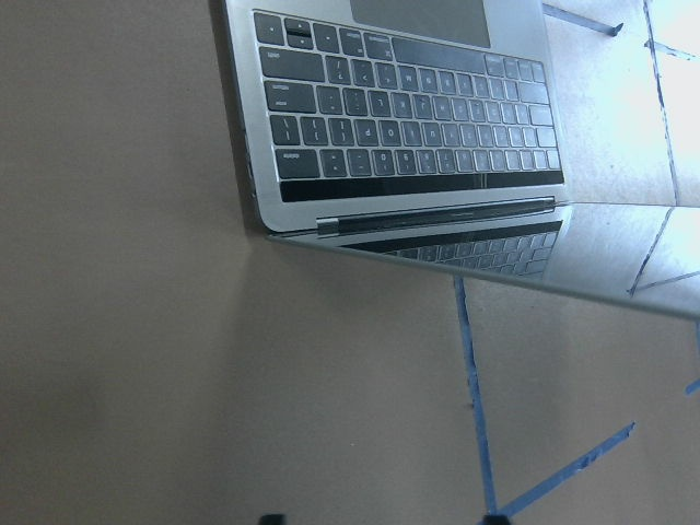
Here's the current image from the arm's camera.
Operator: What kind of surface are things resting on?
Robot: A plain brownish-grey surface with strips of blue tape
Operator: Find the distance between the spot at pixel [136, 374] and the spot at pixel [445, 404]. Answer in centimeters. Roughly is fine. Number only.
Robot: 20
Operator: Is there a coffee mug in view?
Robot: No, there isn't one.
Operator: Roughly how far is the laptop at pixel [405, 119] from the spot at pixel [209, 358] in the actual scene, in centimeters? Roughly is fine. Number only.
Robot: 19
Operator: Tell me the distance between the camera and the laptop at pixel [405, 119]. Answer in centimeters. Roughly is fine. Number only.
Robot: 33
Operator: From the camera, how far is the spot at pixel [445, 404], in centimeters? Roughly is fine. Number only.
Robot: 34
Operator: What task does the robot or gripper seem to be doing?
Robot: It seems to be opening or closing a laptop.
